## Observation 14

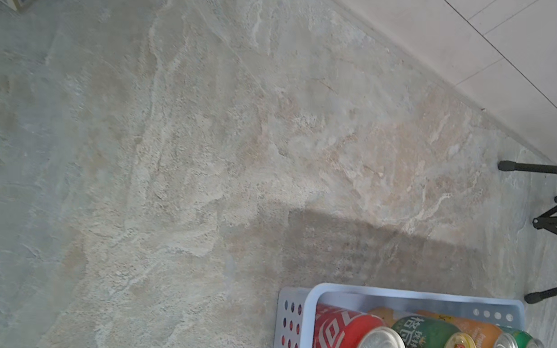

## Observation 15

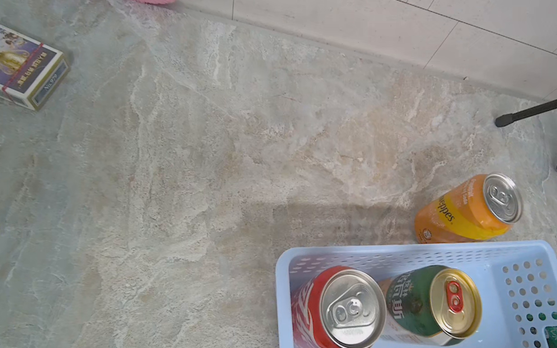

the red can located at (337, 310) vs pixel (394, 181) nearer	red can located at (337, 310)
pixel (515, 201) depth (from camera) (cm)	28
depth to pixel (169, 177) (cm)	33
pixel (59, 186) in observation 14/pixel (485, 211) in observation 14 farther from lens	pixel (485, 211) in observation 14
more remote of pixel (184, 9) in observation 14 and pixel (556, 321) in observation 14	pixel (556, 321) in observation 14
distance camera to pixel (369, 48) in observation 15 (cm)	50
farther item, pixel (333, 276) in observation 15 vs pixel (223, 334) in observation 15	pixel (223, 334) in observation 15
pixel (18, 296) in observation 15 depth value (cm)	27
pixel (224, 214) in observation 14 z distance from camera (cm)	28
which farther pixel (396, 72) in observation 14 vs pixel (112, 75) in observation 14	pixel (396, 72) in observation 14
